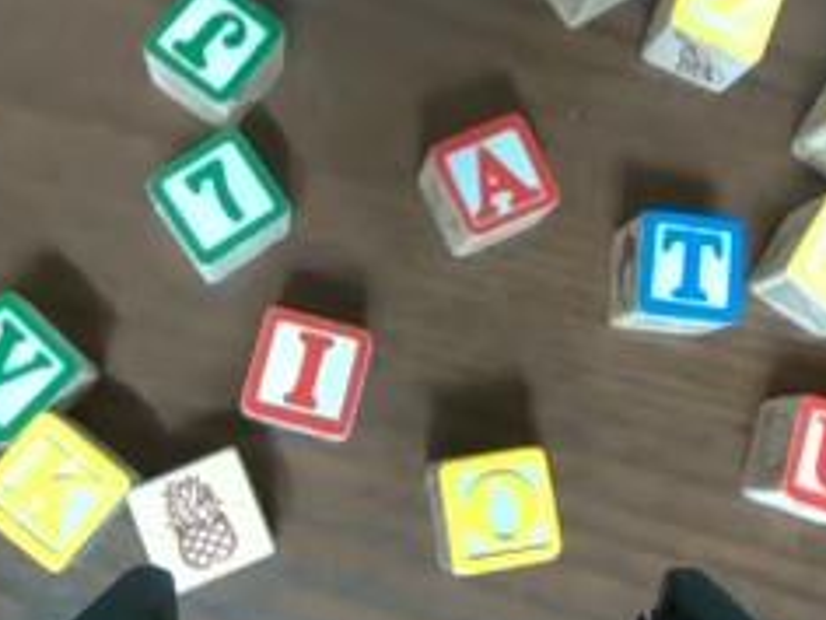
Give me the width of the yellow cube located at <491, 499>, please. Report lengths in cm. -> That'd be about 3.2 cm.
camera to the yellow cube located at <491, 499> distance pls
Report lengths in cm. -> Its depth is about 30.5 cm.
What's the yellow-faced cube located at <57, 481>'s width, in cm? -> Just about 3.1 cm.
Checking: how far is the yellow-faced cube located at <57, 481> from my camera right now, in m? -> I'd say 0.293 m.
